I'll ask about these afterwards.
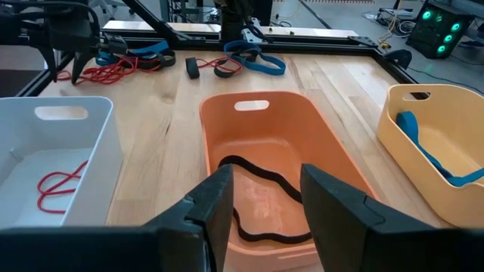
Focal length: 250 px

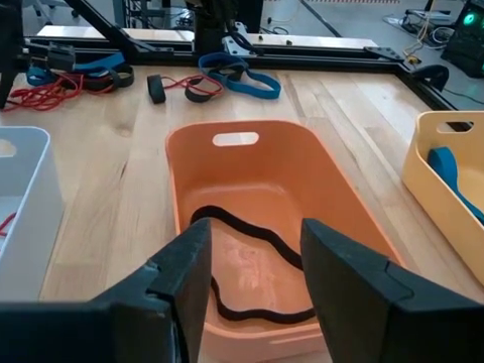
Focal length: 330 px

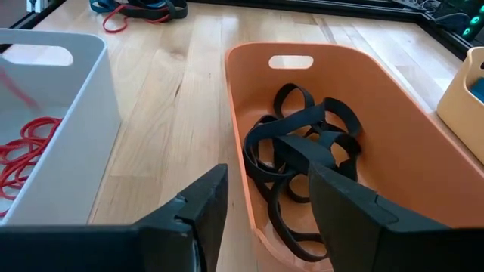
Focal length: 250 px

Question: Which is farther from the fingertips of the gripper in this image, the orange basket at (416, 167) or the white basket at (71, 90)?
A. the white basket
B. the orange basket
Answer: A.

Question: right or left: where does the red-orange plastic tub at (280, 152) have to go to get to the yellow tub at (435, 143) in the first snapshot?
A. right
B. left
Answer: A.

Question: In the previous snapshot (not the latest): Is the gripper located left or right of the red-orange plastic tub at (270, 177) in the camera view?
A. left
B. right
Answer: A.

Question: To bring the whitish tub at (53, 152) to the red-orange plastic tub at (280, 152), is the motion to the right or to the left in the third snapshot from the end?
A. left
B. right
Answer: B.

